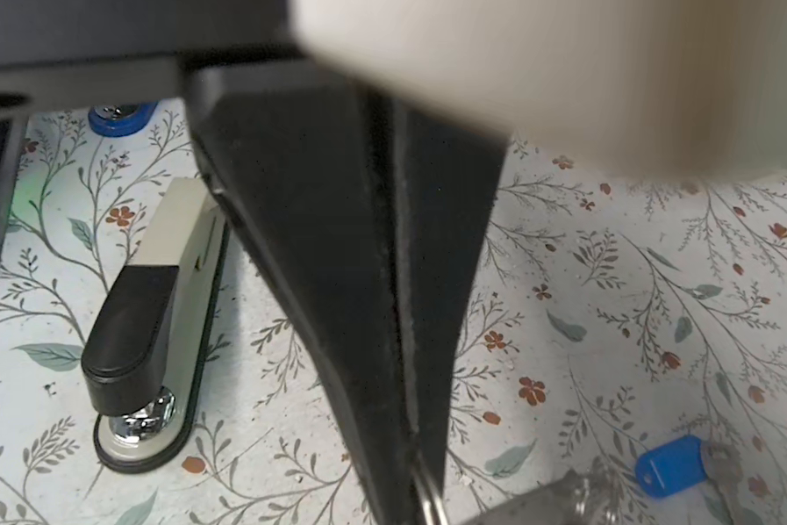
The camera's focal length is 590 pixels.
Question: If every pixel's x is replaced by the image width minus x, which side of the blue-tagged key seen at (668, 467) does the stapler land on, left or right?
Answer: right

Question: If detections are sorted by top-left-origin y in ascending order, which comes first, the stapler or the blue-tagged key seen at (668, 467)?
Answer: the stapler

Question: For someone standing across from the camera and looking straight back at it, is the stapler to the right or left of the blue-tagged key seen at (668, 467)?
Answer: right

